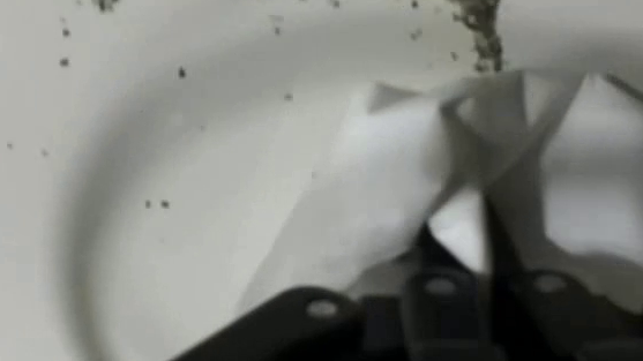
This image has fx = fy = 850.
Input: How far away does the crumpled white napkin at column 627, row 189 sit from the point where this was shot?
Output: Maybe 5.8 in.
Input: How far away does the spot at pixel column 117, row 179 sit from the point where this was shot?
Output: Maybe 6.4 in.
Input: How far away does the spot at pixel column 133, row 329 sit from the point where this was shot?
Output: Maybe 6.7 in.
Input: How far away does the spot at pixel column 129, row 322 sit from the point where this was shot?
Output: Maybe 6.7 in.
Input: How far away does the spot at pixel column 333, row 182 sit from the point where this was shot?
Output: Maybe 5.8 in.
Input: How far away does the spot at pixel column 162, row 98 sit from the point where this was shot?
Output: Maybe 6.3 in.
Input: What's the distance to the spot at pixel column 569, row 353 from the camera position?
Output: 4.2 in or so.
